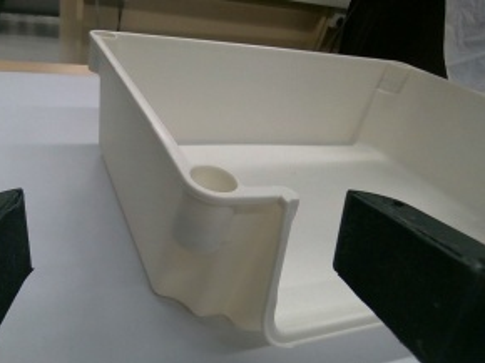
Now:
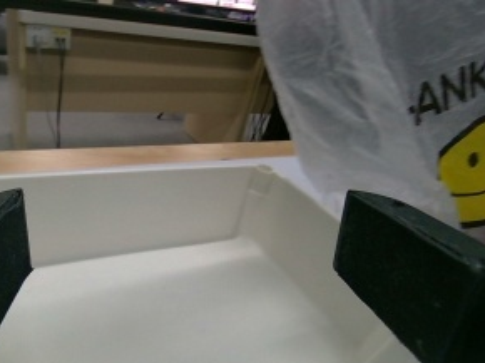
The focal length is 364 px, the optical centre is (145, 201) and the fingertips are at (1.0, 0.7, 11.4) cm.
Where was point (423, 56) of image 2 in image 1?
out of view
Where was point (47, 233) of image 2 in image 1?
[173, 102]
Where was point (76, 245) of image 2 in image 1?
[201, 124]
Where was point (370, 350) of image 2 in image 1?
out of view
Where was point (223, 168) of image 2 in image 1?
[351, 59]
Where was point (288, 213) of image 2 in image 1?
[428, 109]
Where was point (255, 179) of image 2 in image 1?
[386, 76]
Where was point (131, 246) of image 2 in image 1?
[250, 137]
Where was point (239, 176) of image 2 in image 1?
[370, 70]
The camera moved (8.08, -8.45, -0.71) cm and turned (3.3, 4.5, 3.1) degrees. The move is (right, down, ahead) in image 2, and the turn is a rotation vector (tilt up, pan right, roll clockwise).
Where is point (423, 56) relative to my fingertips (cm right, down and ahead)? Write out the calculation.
Match in image 1: out of view, so can't triangulate
Depth by eye ~ 24.2 cm
Right of the camera ~ 18.7 cm
Down from the camera ~ -9.7 cm
From the fingertips = (right, down, depth) - fingertips = (18.7, -9.7, 24.2) - (1.0, 0.7, 11.4) = (17.7, -10.4, 12.8) cm
Is that point where the fingertips would close? no
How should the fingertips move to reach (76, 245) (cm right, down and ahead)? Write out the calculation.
Match in image 1: (201, 124)
Lens distortion: small
With the camera's turn undone = (201, 124) rotated by (-3.3, -4.5, -3.1) degrees = (168, 144)
Shift in y = 144 - 245 = -101 px
Pixels from centre = 144 - 201 = -57 px
Depth = (focal length * move down - pixels from centre * move ahead) / shift = (364 * (-8.45) - (-57) * (-0.71)) / (-101) = (-3075.8 - 40.47) / (-101) = -3116.27 / (-101) = 30.9 cm
Right of the camera = (x - centre x) * depth / focal length = (76 - 145) * 30.9 / 364 = -5.9 cm
Down from the camera = (y - centre y) * depth / focal length = (245 - 201) * 30.9 / 364 = 3.7 cm
From the fingertips = (right, down, depth) - fingertips = (-5.9, 3.7, 30.9) - (1.0, 0.7, 11.4) = (-6.9, 3.0, 19.5) cm
Is that point where the fingertips would close? no
